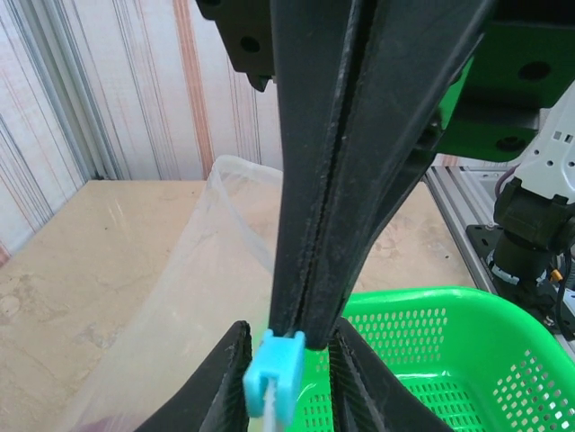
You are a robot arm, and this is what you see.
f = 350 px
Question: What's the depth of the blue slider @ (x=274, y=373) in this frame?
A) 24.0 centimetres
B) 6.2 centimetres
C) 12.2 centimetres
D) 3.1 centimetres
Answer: B

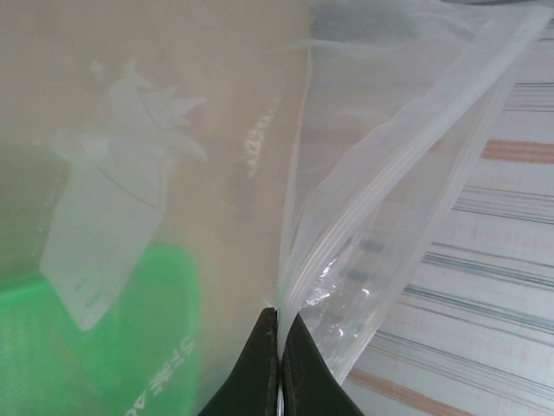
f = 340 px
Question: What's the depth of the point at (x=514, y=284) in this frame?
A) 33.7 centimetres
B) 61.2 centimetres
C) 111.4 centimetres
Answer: B

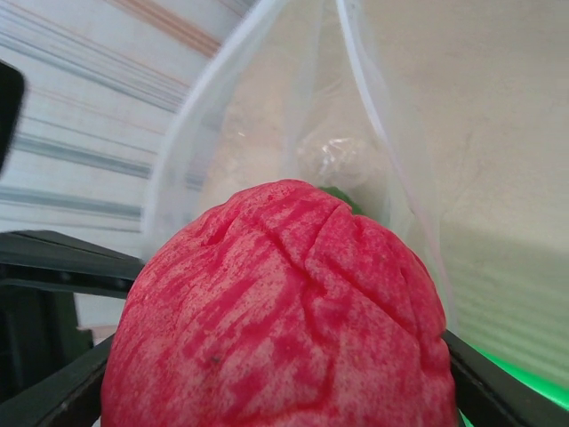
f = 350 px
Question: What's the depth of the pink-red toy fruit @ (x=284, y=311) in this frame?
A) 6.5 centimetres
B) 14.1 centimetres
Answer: A

